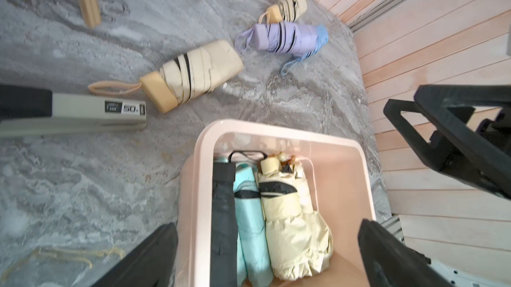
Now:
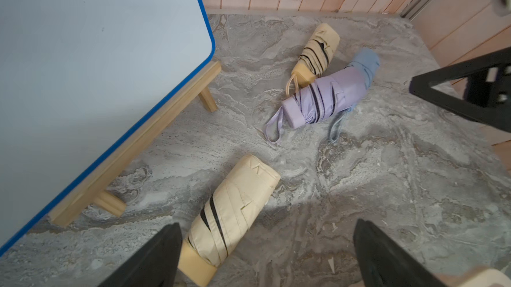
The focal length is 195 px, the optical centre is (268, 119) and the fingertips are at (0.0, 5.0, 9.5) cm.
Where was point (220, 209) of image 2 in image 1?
[192, 61]
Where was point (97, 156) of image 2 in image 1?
out of view
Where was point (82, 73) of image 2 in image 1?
out of view
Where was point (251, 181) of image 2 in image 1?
[221, 55]
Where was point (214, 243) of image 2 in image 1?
[181, 81]
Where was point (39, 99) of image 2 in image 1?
out of view
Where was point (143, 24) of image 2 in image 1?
out of view
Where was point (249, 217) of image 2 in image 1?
[213, 80]
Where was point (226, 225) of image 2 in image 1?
[195, 74]
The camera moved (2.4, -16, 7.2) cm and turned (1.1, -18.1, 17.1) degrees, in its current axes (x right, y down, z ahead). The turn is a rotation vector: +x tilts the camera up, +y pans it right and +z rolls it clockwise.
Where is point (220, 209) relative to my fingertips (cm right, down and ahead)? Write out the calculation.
In image 1: (192, 61)
Lens distortion: small, but non-square pixels can throw off triangulation
Estimated depth ≈ 24.7 cm
Right of the camera ≈ -6.0 cm
Down from the camera ≈ 10.7 cm
Offset = (right, down, depth) - fingertips = (-6.0, 10.7, 24.7) - (0.0, 5.0, 9.5) = (-6.0, 5.7, 15.2) cm
Between the fingers? no
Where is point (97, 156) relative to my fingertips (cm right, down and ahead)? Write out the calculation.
In image 1: out of view, so can't triangulate
Estimated depth ≈ 18.6 cm
Right of the camera ≈ -16.2 cm
Down from the camera ≈ 3.3 cm
Offset = (right, down, depth) - fingertips = (-16.2, 3.3, 18.6) - (0.0, 5.0, 9.5) = (-16.2, -1.7, 9.1) cm
Between the fingers? no
